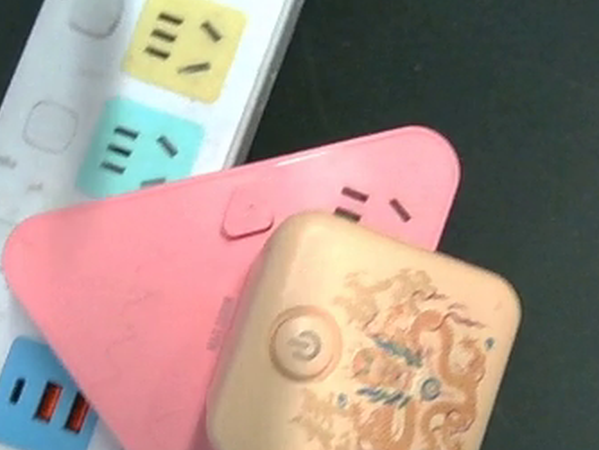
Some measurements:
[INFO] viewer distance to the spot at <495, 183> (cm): 23.6
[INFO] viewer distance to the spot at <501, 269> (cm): 22.6
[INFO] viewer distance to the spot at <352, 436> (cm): 13.7
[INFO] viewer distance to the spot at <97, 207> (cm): 20.1
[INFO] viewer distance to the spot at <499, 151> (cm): 23.9
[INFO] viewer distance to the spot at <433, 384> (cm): 14.1
